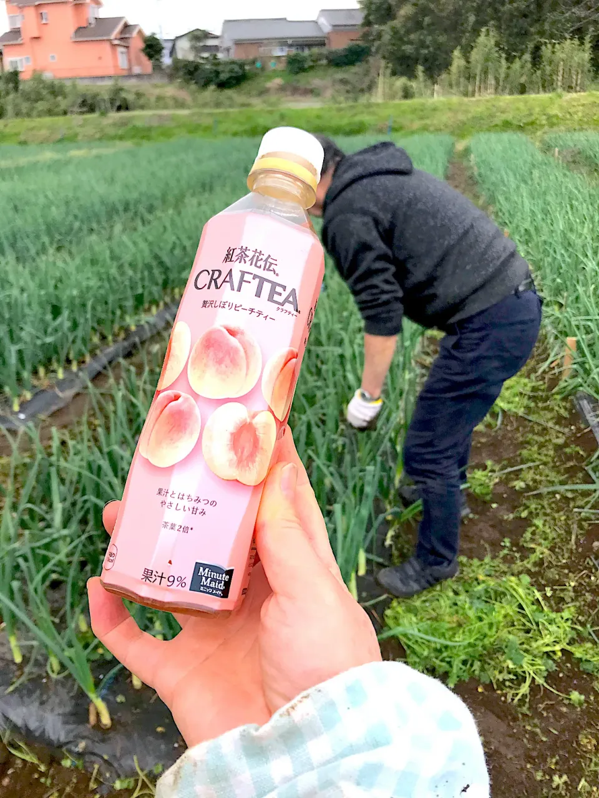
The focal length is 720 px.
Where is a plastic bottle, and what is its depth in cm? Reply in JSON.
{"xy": [225, 391], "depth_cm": 30.4}
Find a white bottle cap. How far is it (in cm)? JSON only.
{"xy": [294, 145], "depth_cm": 32.1}
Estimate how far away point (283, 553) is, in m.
0.307
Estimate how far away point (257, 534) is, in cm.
31.2
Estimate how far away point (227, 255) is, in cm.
31.3
